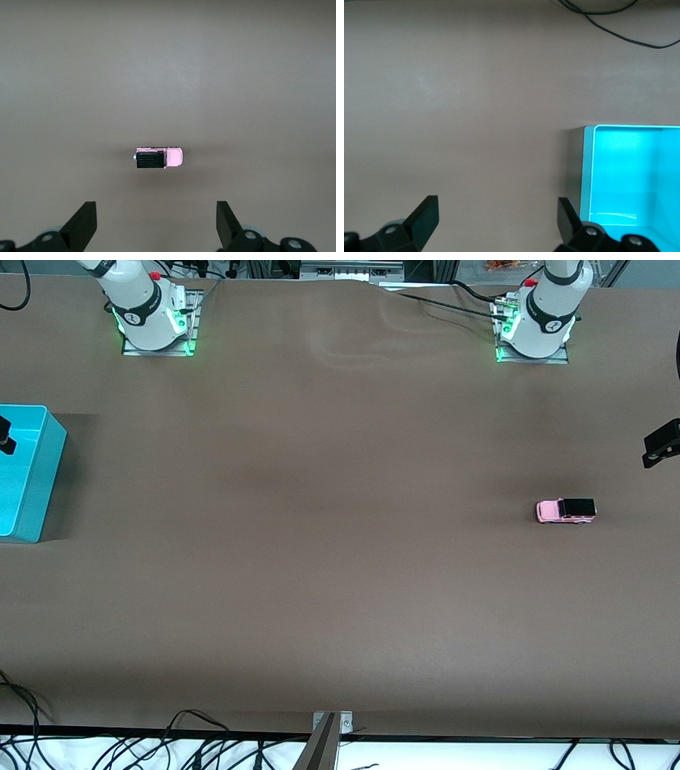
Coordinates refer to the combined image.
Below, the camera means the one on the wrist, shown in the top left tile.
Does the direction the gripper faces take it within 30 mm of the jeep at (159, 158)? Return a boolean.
false

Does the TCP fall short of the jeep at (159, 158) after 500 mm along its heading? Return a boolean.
false

